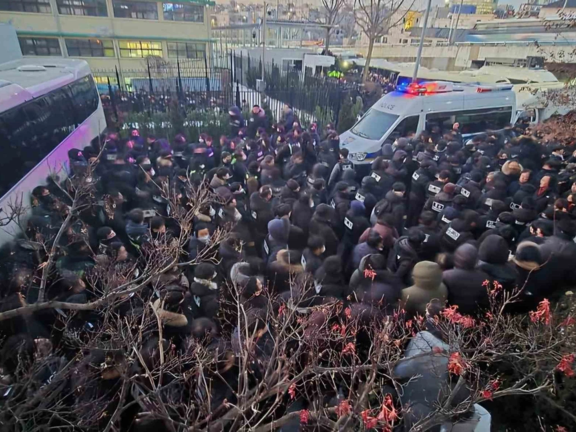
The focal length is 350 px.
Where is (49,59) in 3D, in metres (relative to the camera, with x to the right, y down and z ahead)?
(-6.42, -4.21, 9.49)

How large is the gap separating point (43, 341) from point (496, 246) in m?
4.14

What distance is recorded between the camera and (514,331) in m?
2.57

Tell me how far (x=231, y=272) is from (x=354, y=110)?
938 cm

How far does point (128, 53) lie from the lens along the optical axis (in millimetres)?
21414

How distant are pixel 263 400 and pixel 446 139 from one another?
263 inches

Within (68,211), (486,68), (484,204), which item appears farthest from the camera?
(486,68)

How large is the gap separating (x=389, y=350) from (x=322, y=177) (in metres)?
3.63

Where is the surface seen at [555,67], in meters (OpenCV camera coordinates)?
(5.24, -2.92, 6.87)

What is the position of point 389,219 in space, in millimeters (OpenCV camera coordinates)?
(1257, 43, 4350)

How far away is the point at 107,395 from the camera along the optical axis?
2.87 m

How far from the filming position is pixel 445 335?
2772 millimetres

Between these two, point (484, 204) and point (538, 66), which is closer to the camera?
point (484, 204)

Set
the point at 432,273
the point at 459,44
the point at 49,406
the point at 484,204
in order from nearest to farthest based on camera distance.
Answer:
the point at 49,406
the point at 432,273
the point at 484,204
the point at 459,44

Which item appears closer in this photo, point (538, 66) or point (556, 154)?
point (556, 154)

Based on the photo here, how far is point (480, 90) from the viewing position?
29.2 feet

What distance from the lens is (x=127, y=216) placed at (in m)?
4.65

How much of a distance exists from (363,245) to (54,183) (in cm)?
458

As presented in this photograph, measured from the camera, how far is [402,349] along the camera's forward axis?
10.4 feet

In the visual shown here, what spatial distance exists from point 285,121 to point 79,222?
22.5 feet

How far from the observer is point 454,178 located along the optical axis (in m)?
6.01

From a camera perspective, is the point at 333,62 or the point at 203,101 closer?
the point at 203,101

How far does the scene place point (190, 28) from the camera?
72.6 ft
